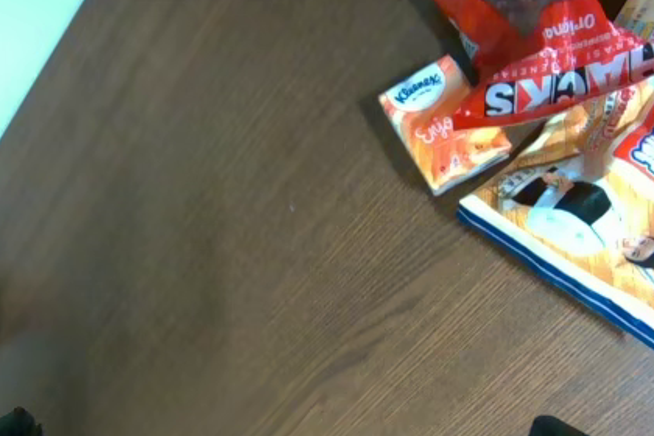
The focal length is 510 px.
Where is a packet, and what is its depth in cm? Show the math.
Position in the image: (452, 153)
Opposite edges: (414, 73), (475, 173)
Size in pixels = √((475 − 414)² + (173 − 73)²) = 117 px
True size ≈ 7.5 cm
Distance = focal length × true size ÷ size in pixels = 510 × 7.5 ÷ 117 = 32.7 cm
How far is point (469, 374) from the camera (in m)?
0.329
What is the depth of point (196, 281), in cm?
41.6
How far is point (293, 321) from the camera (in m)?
0.380
